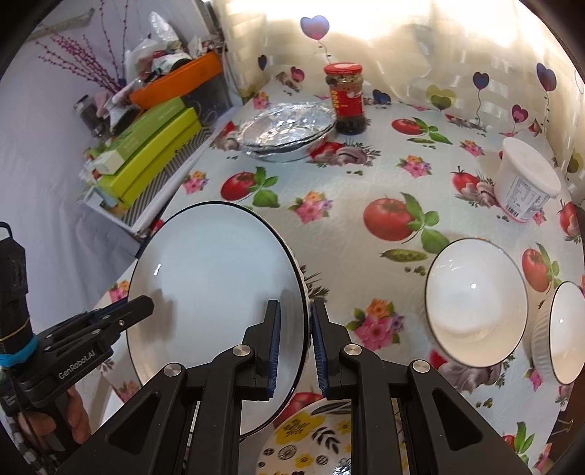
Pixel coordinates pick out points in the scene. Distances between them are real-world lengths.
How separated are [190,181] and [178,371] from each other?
41.3 cm

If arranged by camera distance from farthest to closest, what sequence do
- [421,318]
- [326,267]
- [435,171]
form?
[435,171]
[326,267]
[421,318]

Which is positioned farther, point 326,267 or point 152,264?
point 326,267

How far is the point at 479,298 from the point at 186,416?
27.6 cm

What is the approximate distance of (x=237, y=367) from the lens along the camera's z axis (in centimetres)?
6.9

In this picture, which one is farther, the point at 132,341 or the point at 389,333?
the point at 389,333

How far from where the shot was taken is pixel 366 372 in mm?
64

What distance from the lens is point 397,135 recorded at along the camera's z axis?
13.93 inches

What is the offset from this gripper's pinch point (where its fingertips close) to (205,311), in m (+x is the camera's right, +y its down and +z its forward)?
(-0.070, 0.014, 0.036)

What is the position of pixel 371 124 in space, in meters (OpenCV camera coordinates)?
(0.162, -0.253, 0.387)

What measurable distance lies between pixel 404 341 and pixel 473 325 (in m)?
0.09

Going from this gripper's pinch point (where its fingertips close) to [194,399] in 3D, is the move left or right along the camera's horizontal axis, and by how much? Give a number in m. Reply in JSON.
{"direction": "left", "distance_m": 0.036}

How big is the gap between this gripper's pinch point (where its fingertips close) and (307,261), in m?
0.14

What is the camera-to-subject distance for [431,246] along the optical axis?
0.768ft

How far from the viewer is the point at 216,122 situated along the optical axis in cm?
57.2

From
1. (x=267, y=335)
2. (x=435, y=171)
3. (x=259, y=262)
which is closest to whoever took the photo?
(x=267, y=335)

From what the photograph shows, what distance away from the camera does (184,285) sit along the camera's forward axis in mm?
175

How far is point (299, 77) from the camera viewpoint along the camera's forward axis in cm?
44.9

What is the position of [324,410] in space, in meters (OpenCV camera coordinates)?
(0.027, 0.132, 0.146)

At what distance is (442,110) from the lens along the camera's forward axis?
36.3cm

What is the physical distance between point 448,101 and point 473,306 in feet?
1.46

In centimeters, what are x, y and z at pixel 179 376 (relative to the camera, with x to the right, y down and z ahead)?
(-3.8, 4.4, 6.1)

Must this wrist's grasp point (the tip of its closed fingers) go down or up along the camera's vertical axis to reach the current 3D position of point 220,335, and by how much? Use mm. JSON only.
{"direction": "down", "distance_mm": 29}

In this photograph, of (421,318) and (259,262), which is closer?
(259,262)

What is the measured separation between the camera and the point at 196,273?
0.17 meters

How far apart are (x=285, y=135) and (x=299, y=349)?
405 millimetres

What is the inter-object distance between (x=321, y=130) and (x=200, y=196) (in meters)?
0.24
